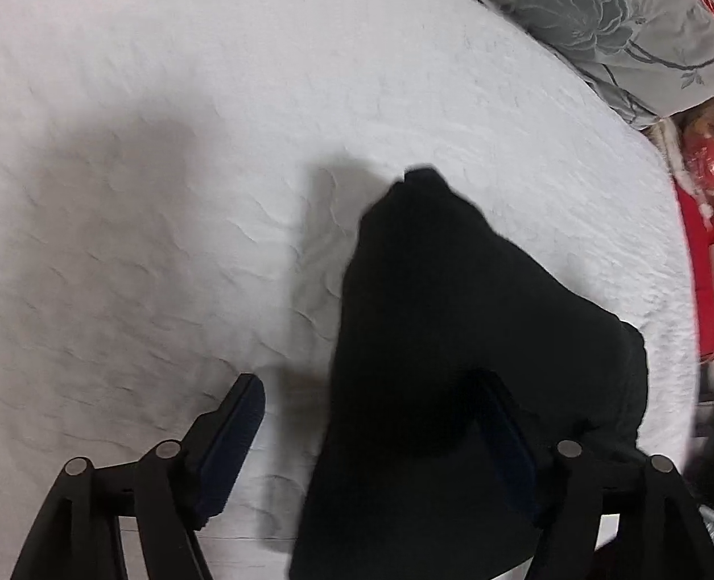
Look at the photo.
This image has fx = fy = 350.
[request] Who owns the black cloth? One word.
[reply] Unknown
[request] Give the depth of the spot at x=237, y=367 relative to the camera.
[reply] Approx. 11.8 cm
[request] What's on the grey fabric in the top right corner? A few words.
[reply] Dark floral pattern
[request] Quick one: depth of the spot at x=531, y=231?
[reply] Approx. 20.1 cm
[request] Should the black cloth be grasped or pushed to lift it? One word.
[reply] Grasped
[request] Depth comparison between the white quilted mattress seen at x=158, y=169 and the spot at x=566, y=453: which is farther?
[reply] The white quilted mattress seen at x=158, y=169
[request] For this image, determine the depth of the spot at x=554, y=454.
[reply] Approx. 7.0 cm
